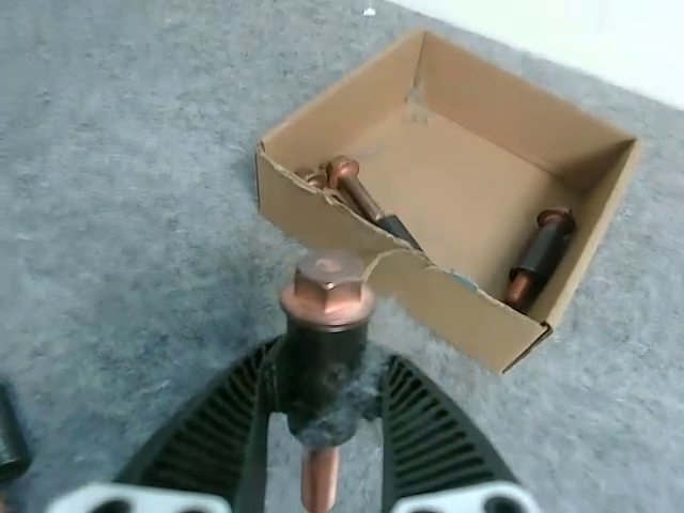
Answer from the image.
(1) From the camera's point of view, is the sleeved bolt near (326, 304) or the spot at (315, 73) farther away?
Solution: The spot at (315, 73).
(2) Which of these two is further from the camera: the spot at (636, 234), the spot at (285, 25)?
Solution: The spot at (285, 25).
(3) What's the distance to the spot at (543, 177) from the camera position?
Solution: 12.4 inches.
